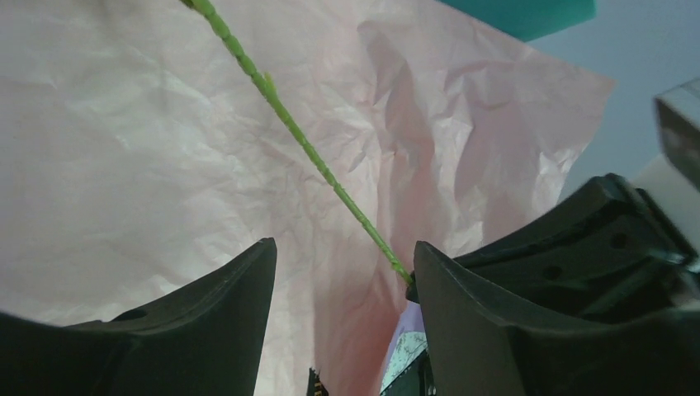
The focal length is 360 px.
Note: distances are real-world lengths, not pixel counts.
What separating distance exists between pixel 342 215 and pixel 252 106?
0.425 feet

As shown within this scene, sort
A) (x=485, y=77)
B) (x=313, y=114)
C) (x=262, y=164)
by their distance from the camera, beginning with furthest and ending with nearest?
(x=485, y=77) → (x=313, y=114) → (x=262, y=164)

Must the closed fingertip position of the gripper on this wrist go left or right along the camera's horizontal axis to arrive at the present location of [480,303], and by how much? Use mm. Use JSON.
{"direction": "right", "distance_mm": 32}

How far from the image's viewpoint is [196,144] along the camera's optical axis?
0.210m

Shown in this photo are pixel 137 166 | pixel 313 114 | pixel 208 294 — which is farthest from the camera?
pixel 313 114

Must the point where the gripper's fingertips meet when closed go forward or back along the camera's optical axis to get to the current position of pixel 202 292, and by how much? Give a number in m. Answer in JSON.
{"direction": "back", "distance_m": 0.061}

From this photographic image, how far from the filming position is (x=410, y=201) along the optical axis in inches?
14.65

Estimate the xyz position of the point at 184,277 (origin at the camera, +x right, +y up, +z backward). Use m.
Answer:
(-0.094, -0.042, -0.197)

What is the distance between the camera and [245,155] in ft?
0.784

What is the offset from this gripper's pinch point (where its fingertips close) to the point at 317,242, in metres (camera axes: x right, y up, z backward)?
(-0.027, -0.016, -0.150)

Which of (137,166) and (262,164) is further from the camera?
(262,164)

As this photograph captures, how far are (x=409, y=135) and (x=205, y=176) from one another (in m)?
0.203

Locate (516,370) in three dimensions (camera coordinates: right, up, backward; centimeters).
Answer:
(2.8, -2.9, -6.1)

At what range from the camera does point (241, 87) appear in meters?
0.239

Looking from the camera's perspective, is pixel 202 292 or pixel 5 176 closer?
pixel 202 292

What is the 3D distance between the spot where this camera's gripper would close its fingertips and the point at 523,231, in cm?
11.2

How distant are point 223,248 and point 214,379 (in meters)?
0.148

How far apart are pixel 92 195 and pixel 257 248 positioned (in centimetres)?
9.6

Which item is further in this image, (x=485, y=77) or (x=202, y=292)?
(x=485, y=77)

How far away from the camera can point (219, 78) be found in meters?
0.226

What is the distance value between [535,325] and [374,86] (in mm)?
349

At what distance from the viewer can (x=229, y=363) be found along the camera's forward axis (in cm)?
9.1

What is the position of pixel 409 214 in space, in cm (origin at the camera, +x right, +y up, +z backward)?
(6.2, -1.4, -38.0)

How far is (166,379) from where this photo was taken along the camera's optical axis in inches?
2.37

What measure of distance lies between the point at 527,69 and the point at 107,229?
34.7cm

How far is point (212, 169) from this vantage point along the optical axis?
218 mm

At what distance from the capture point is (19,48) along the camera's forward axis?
145mm
